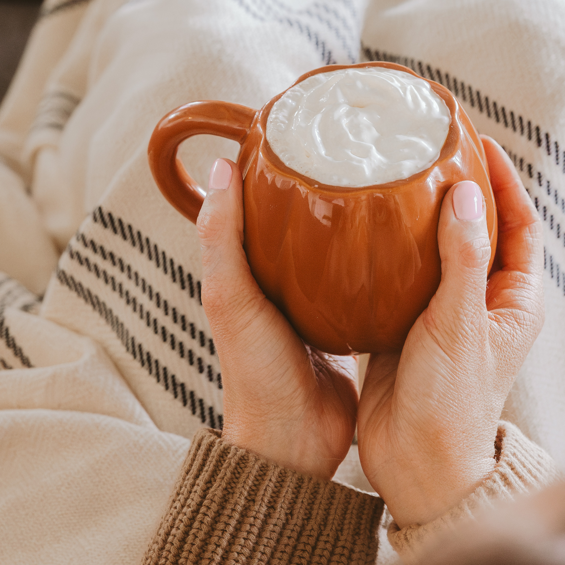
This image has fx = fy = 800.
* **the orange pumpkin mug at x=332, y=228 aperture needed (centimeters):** 10.3
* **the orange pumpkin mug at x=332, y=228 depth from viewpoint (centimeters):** 28.1
